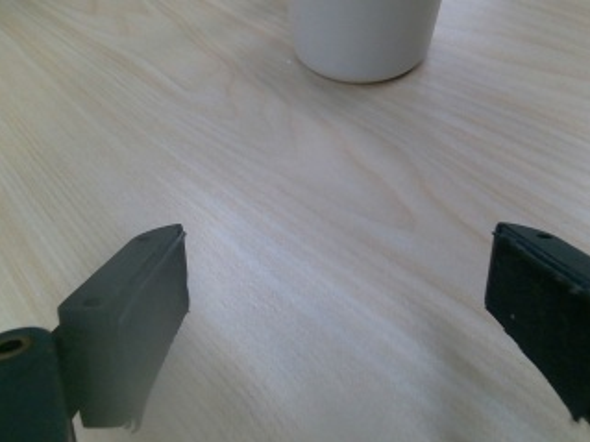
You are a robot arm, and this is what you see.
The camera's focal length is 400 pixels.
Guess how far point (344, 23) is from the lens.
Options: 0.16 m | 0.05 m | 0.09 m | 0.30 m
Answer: 0.16 m
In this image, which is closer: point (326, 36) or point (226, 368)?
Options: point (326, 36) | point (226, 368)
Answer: point (226, 368)
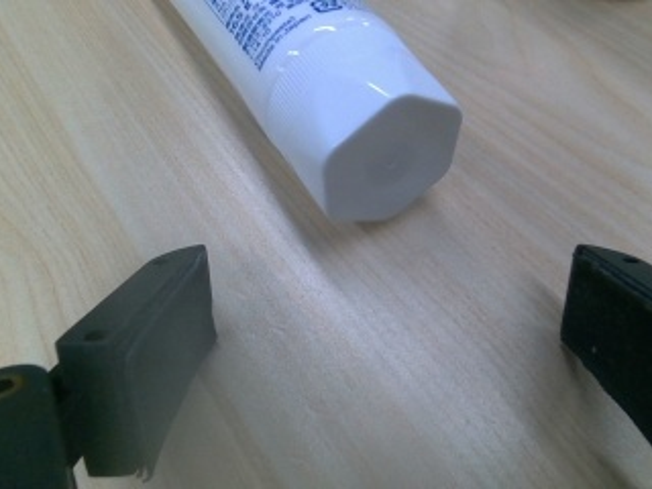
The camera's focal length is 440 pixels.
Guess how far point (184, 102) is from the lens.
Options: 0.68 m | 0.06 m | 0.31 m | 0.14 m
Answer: 0.14 m
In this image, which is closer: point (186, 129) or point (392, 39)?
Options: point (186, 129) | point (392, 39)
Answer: point (392, 39)
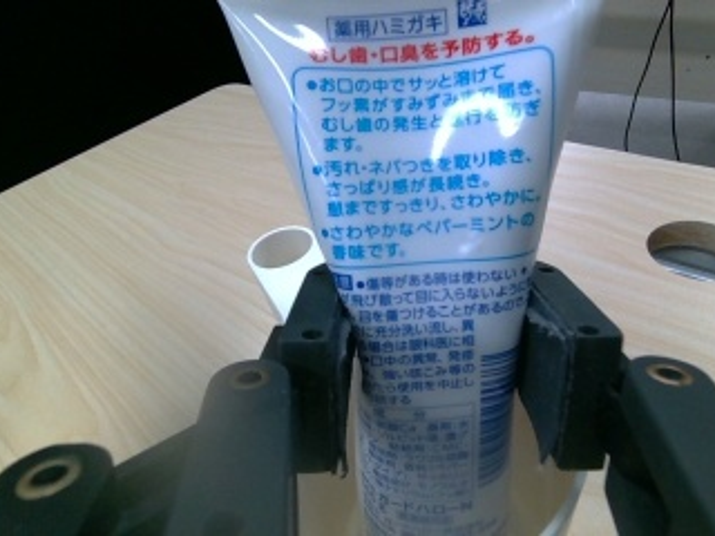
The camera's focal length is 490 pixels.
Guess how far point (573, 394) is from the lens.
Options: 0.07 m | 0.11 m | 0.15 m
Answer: 0.07 m
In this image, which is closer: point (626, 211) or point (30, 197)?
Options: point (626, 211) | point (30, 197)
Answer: point (626, 211)
